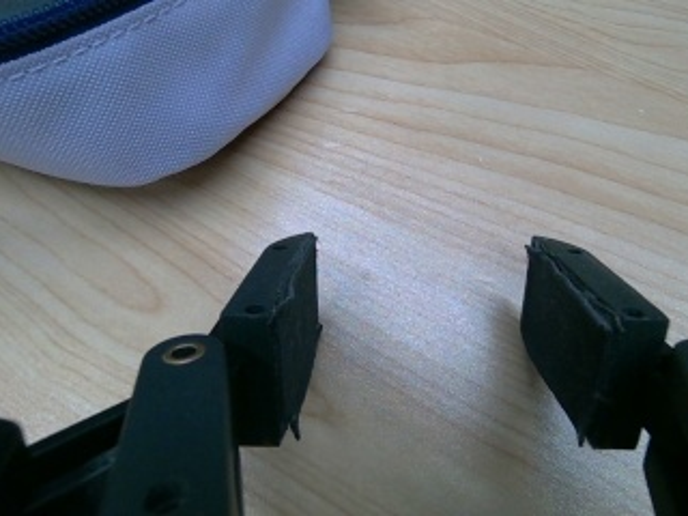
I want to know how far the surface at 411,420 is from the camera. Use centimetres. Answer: roughly 9.7 centimetres
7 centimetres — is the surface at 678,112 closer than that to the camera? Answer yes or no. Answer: no
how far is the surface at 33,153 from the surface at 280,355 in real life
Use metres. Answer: roughly 0.076 metres
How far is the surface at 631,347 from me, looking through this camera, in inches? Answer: roughly 2.4 inches
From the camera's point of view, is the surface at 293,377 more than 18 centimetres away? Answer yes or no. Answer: no
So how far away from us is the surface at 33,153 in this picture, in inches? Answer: roughly 4.1 inches
